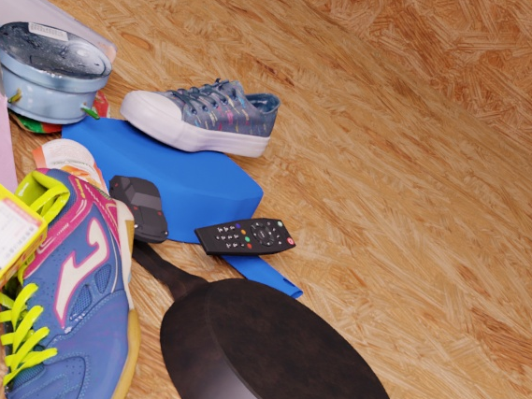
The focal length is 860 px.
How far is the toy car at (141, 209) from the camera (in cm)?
75.9
